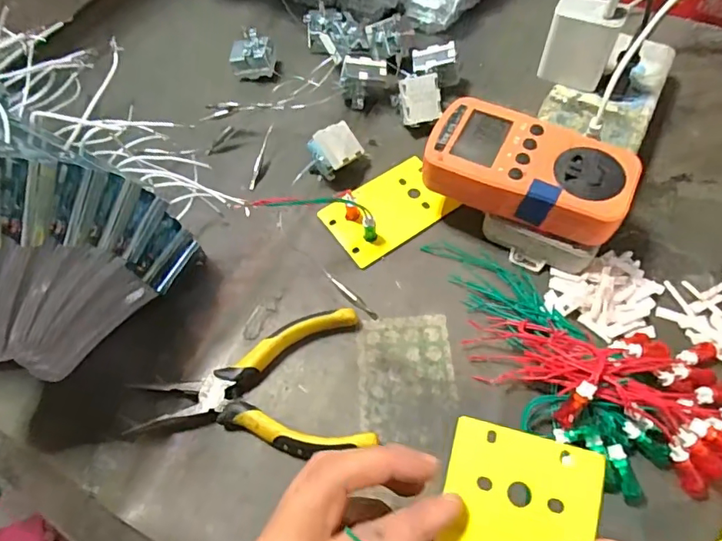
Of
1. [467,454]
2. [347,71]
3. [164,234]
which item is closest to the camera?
[467,454]

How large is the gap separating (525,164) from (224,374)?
0.230 metres

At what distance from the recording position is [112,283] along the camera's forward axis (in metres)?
0.321

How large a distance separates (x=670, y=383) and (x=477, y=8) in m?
0.381

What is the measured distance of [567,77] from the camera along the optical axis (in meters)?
0.404

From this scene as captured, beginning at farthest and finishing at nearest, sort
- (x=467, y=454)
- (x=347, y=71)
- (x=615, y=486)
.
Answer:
(x=347, y=71), (x=615, y=486), (x=467, y=454)

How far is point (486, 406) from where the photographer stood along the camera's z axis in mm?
320

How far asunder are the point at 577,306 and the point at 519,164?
0.102 m

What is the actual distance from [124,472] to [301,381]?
0.118 meters

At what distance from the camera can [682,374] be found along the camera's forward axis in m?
0.315

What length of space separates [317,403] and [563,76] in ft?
1.012

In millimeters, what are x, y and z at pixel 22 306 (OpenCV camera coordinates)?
(-186, 20, 275)

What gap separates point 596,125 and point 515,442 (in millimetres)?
222

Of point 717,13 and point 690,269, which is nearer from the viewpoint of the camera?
point 690,269

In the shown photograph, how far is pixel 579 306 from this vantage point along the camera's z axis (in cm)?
34.6

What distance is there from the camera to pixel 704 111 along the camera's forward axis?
0.451m

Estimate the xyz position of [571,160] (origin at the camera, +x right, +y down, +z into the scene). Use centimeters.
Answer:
(13.2, -6.9, 33.0)

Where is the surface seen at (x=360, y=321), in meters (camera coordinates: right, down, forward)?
(-0.001, 0.035, 0.351)

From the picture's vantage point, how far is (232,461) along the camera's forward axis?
308mm

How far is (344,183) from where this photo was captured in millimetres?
408

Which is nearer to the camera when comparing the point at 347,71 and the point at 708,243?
the point at 708,243

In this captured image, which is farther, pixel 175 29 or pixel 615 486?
pixel 175 29

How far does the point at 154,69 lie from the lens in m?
0.473
